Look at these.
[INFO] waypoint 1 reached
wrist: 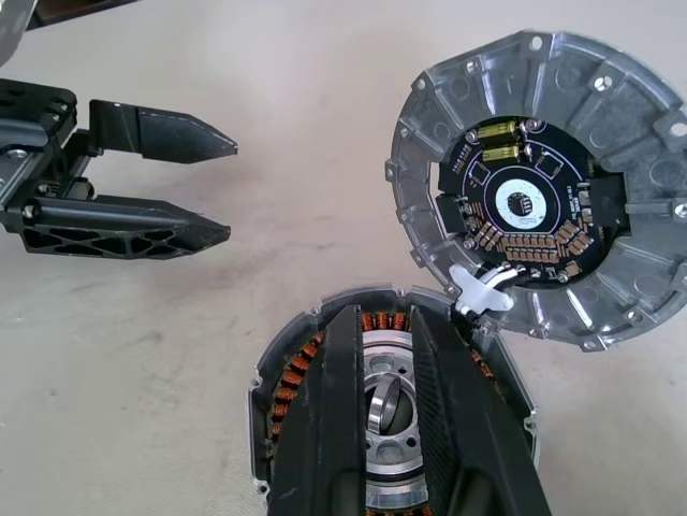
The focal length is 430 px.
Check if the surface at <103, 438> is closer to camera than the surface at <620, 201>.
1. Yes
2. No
2
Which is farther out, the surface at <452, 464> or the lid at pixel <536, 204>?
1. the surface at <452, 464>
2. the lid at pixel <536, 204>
2
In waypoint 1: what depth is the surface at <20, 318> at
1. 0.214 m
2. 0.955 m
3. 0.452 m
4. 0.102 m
1
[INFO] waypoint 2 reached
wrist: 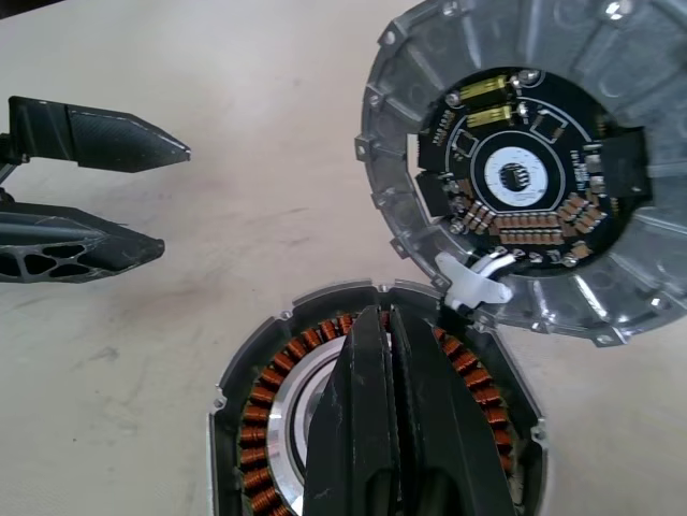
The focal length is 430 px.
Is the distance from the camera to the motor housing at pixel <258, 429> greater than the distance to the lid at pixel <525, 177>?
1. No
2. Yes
2
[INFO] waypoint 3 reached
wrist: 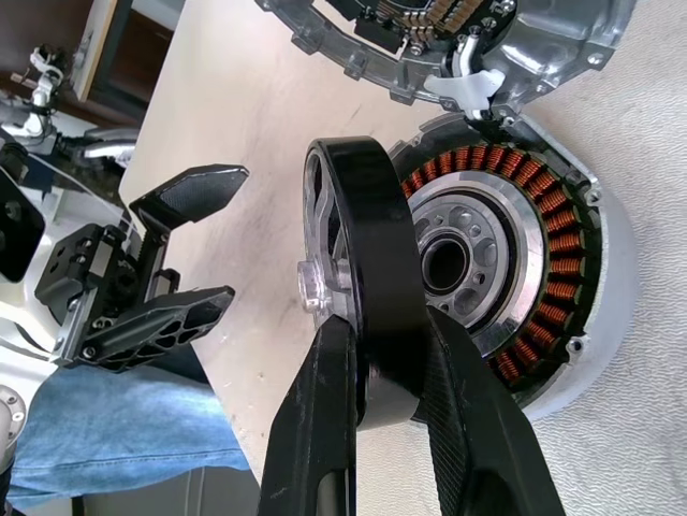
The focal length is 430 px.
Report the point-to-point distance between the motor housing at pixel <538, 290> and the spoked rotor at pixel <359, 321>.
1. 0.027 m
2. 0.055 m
2
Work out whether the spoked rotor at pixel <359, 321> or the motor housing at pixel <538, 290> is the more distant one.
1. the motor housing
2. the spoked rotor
1
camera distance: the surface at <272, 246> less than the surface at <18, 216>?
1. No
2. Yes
1
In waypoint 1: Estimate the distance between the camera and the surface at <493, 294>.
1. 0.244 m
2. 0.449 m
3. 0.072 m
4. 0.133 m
4
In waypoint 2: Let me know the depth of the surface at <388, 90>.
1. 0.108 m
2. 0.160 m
1
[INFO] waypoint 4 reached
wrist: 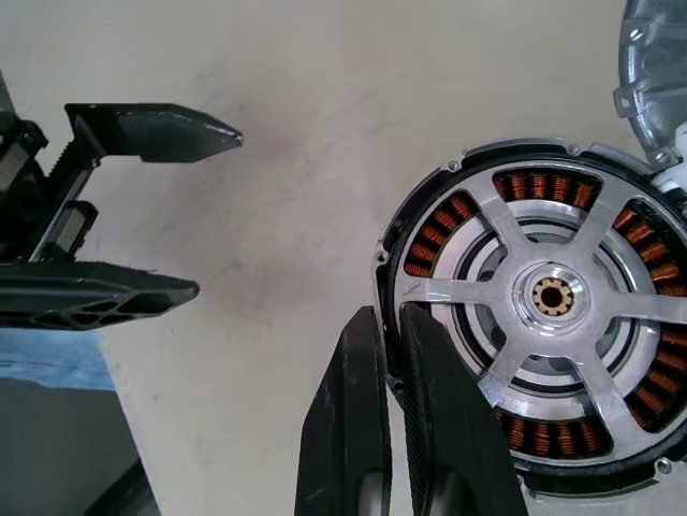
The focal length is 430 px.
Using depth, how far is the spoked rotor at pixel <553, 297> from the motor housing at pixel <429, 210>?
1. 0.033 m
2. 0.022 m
1
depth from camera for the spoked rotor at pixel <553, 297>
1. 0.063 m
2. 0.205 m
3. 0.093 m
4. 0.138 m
3
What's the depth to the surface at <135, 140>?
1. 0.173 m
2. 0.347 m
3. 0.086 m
1
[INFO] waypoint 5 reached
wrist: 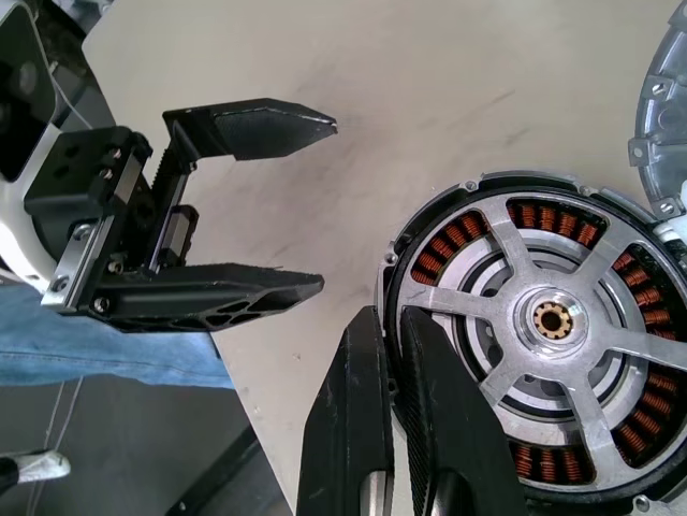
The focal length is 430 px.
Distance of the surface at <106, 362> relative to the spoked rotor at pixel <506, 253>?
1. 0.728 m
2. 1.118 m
1
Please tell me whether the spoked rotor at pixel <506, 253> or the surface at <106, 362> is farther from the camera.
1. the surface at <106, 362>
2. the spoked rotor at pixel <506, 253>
1
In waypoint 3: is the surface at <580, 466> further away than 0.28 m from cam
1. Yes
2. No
2
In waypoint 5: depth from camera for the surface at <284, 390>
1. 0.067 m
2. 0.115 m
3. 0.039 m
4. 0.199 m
4
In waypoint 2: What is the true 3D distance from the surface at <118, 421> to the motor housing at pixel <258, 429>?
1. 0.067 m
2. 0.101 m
1
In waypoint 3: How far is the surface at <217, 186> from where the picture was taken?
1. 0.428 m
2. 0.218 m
2
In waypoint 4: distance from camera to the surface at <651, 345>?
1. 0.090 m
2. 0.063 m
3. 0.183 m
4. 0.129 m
1
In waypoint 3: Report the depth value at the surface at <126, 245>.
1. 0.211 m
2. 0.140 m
1
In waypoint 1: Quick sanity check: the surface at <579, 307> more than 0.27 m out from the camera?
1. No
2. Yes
1
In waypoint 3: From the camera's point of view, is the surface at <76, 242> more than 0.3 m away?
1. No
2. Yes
1
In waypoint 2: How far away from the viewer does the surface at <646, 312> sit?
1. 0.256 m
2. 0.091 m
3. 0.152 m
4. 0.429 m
2
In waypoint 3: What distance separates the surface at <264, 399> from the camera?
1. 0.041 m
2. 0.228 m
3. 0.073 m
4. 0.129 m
2
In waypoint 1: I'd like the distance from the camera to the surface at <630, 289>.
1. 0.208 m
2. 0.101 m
2
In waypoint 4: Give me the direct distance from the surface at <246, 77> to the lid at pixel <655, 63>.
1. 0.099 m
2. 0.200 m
2
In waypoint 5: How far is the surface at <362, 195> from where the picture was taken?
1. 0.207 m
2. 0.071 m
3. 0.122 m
1
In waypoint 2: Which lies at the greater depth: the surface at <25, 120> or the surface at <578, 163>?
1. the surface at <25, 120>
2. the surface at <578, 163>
1
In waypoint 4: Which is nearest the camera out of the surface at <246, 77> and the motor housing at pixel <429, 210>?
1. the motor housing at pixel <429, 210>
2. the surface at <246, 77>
1
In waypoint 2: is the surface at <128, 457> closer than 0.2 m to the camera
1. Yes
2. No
1
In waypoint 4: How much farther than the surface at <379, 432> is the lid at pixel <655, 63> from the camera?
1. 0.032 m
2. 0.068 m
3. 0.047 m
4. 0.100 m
1
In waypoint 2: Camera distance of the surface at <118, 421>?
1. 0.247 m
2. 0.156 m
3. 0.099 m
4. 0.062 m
2
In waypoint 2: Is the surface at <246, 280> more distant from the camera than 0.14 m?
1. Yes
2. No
1
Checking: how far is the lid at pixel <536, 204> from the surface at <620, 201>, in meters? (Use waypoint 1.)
0.022 m
